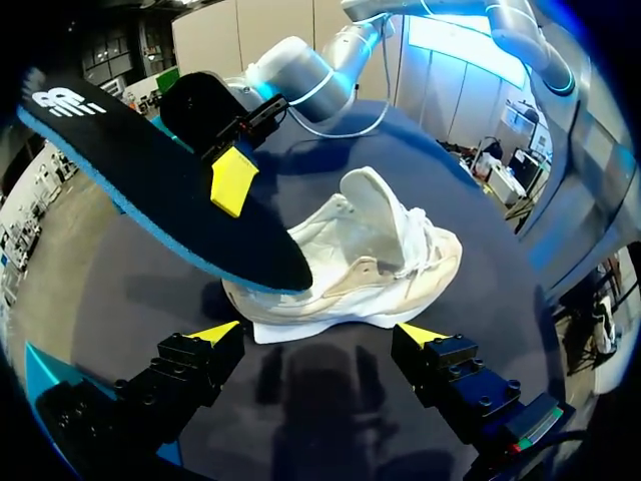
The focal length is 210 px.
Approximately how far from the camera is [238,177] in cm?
12.0

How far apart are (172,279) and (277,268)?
0.247m

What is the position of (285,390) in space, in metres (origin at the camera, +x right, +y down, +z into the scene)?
(-0.035, 0.156, 0.188)

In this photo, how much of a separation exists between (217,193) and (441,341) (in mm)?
132

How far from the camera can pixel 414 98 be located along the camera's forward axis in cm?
165.6

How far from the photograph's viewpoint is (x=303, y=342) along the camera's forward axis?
222mm

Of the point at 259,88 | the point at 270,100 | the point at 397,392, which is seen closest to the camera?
the point at 270,100

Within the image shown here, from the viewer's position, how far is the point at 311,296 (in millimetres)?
166

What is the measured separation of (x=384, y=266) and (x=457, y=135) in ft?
9.274

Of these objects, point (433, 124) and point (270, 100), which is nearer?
point (270, 100)

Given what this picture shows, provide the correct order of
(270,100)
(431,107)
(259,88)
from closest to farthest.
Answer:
(270,100) < (259,88) < (431,107)

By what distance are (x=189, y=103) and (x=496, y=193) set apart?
2.601 metres

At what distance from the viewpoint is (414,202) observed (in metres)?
0.364

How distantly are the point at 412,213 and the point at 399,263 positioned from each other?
63 millimetres

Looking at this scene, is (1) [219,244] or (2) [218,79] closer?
(1) [219,244]

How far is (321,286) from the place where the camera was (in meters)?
0.168

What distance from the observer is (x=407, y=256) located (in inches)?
7.00

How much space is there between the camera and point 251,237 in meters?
0.122

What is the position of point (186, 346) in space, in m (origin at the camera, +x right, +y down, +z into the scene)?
(-0.050, 0.038, 0.063)

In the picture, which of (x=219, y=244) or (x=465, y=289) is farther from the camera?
(x=465, y=289)

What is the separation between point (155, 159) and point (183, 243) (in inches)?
1.89

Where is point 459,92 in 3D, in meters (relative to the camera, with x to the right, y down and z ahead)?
(1.566, -1.705, 1.493)

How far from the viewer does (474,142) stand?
2.002m
